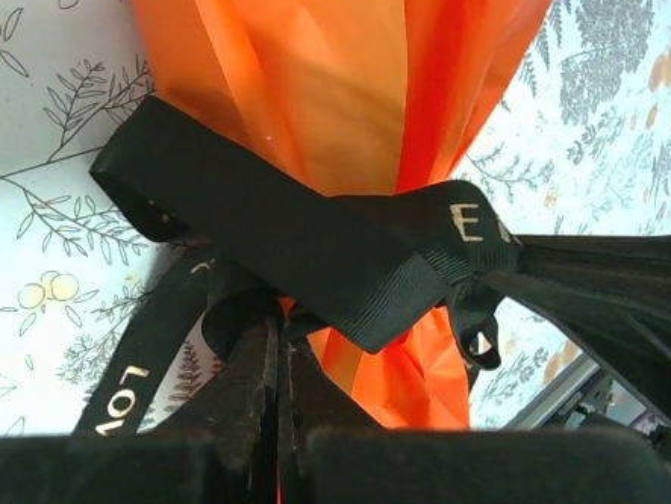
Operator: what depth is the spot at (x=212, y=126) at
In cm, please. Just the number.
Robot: 16.3
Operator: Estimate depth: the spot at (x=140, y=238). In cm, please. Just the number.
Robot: 19.4
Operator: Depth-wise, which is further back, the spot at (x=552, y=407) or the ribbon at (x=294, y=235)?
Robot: spot at (x=552, y=407)
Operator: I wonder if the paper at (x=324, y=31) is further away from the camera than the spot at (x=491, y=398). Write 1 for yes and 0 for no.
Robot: 0
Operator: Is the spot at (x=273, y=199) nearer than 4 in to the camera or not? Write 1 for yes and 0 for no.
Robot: 0
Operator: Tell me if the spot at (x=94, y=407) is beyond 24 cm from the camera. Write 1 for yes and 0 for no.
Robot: 0
